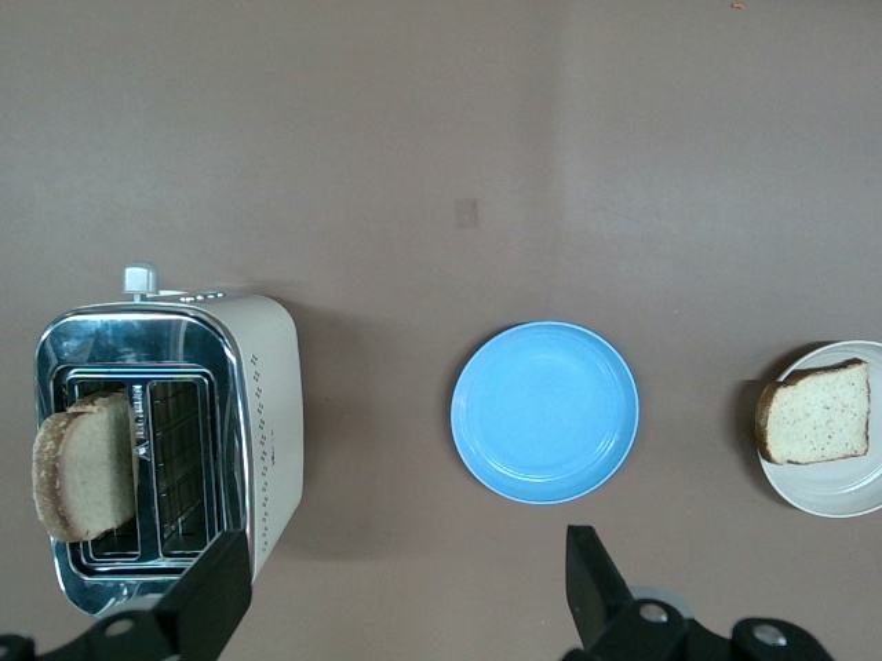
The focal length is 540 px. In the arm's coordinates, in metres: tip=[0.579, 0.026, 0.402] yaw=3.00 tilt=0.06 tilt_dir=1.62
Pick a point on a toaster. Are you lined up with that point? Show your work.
Toaster: pixel (269, 400)
Going straight down, the gripper lands at: (431, 338)
Error right in the picture ≈ -0.133 m
Error up in the picture ≈ -0.029 m
Picture right, in the arm's axes = (cos(yaw), sin(yaw)) = (cos(3.00), sin(3.00)) = (-0.990, 0.141)
Picture up, in the arm's axes = (-sin(yaw), cos(yaw)) = (-0.141, -0.990)
Move = error right * picture right + error up * picture up = -0.133 * (-0.990, 0.141) + (-0.029) * (-0.141, -0.990) = (0.136, 0.010) m
Target = tip + move = (0.579, 0.026) + (0.136, 0.010) = (0.715, 0.036) m
Distance to move = sqrt(0.136^2 + 0.010^2) = 0.136 m
Lined up (within 0.02 m)? 0.136 >= 0.02, so no
